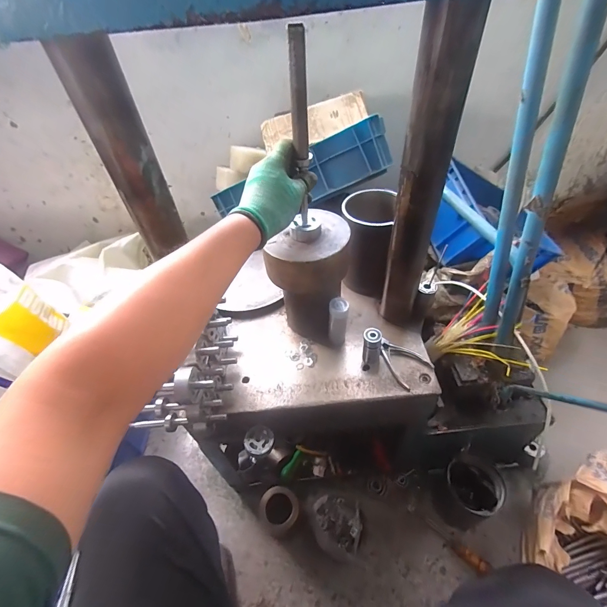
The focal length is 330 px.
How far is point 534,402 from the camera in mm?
724

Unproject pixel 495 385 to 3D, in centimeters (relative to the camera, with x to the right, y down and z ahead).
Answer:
(38.5, 16.4, 66.2)

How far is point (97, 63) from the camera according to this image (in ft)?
1.121

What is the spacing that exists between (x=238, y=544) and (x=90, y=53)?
0.958 m

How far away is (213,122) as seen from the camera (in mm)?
942

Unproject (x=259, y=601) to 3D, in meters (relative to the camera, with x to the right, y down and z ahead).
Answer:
(-0.096, 0.653, 0.722)

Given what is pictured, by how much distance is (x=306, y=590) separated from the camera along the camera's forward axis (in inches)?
28.93

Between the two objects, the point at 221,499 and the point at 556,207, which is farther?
the point at 556,207

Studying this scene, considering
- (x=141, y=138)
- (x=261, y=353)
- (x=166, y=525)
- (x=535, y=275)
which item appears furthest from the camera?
(x=535, y=275)

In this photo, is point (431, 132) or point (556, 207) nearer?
point (431, 132)

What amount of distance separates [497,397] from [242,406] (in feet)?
1.629

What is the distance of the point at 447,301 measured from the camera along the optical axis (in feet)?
2.594

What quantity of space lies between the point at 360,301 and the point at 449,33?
1.523ft

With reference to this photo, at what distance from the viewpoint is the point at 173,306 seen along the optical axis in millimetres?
311

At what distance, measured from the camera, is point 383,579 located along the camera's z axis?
72.3 centimetres

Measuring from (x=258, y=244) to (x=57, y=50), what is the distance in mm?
265

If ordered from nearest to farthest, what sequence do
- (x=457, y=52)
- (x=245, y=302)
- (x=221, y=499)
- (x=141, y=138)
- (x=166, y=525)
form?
(x=457, y=52) < (x=141, y=138) < (x=166, y=525) < (x=245, y=302) < (x=221, y=499)

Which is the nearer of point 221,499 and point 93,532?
point 93,532

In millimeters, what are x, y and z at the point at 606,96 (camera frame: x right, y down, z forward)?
(895, -612, 975)

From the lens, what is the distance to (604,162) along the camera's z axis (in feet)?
3.732

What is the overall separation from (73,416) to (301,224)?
393 millimetres

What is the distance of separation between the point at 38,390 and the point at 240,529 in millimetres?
777

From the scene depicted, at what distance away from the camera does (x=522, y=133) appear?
48.3 cm
